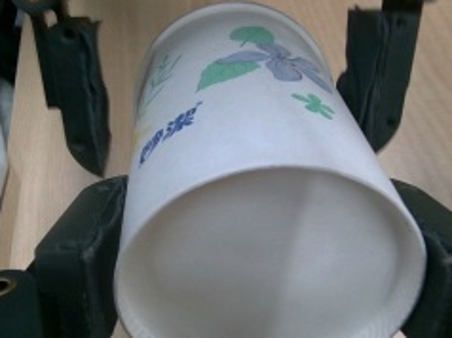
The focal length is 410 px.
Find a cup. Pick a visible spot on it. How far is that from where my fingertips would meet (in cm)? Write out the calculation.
Where the fingertips would meet: pixel (246, 207), depth ≈ 11.2 cm
Cup: pixel (268, 274), depth ≈ 6.7 cm
Ahead = object depth - fingertip depth = 6.7 - 11.2 = -4.5 cm
Right of the fingertips ≈ 0.0 cm
Down from the fingertips ≈ 0.8 cm
Distance = √(ahead² + right² + down²) = √((-4.5)² + 0.0² + 0.8²) = 4.6 cm
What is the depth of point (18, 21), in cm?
29.1
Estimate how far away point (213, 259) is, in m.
0.066
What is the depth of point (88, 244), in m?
0.065
